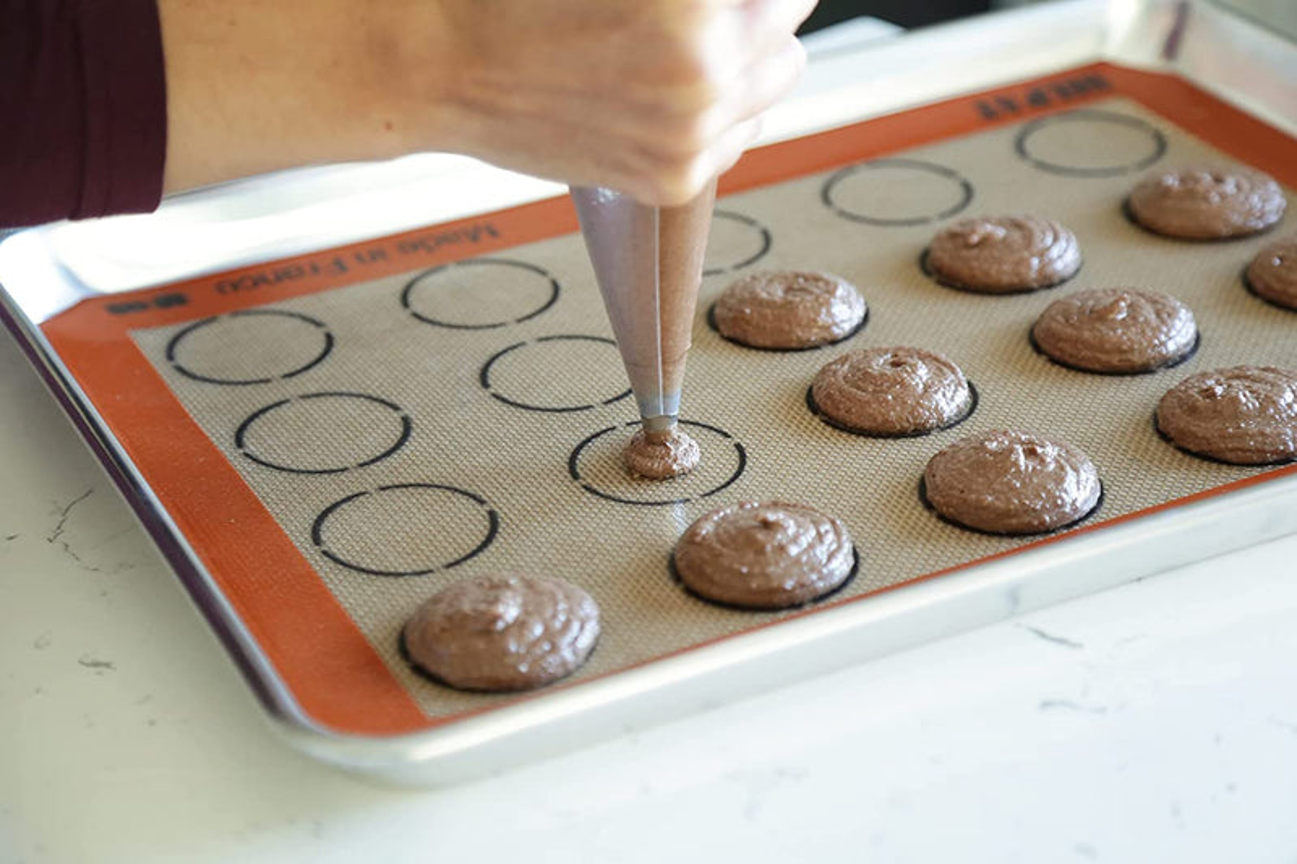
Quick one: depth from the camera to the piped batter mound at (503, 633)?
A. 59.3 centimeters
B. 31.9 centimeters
A.

